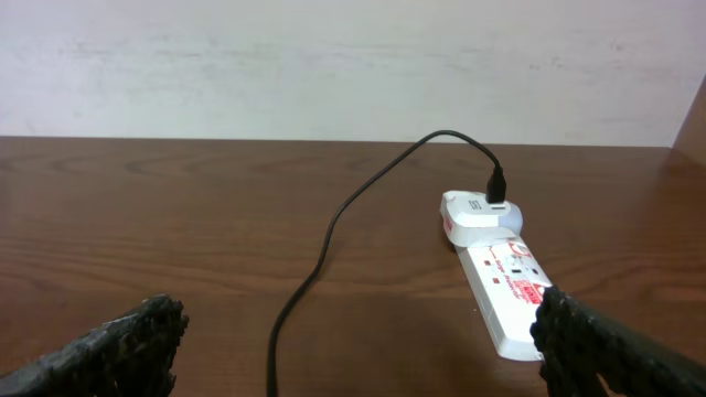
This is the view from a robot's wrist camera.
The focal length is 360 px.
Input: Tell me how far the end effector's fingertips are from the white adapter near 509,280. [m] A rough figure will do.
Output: 0.24m from the fingertips.
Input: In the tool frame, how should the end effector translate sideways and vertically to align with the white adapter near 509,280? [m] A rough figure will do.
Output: The gripper should go 0.13m to the right and 0.11m down.
